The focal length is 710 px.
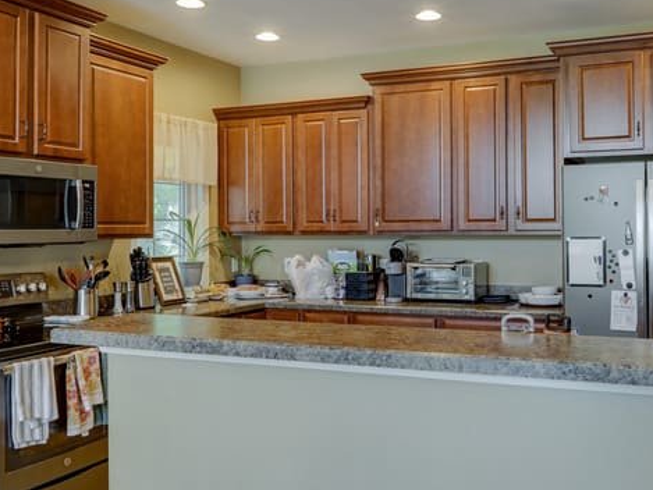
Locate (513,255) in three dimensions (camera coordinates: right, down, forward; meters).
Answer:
(1.28, 0.07, 4.81)

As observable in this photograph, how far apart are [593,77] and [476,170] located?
92cm

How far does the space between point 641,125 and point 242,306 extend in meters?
2.65

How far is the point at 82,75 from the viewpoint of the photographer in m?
3.83

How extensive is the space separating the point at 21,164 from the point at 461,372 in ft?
8.83

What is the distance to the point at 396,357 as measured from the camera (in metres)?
1.53

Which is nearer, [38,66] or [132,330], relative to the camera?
[132,330]

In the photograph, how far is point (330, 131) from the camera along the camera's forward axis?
506cm

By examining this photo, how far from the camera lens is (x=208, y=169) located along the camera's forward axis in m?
5.39

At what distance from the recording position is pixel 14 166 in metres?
3.41

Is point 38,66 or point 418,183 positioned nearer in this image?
point 38,66

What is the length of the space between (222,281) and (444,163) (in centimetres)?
203

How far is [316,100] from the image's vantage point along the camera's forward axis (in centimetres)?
507

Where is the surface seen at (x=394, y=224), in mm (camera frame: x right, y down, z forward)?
(468, -139, 4813)

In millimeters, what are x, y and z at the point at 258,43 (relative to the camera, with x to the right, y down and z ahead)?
(-472, -1415, 5010)

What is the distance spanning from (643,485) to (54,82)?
3.28 m

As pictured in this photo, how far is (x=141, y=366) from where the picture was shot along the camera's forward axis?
6.36ft

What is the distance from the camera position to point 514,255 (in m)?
4.81

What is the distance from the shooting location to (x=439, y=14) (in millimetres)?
4238

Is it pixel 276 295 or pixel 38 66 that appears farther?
pixel 276 295

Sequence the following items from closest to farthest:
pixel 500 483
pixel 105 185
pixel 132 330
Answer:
1. pixel 500 483
2. pixel 132 330
3. pixel 105 185

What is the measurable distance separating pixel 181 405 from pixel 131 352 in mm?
198

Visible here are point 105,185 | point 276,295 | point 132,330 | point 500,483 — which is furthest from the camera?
point 276,295
